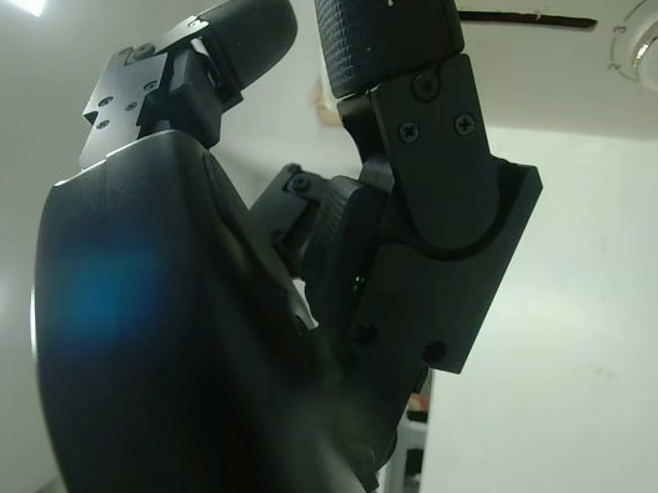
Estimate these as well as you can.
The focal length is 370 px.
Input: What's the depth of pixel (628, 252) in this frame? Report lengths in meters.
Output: Around 0.204 m
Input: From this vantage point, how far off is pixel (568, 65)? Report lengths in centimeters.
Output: Around 13.7 cm
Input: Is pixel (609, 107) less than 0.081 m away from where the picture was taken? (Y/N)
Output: N
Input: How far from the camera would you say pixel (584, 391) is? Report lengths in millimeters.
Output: Around 236 mm
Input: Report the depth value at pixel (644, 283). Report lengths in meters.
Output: Around 0.191 m
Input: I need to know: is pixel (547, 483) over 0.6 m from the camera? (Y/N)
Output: N
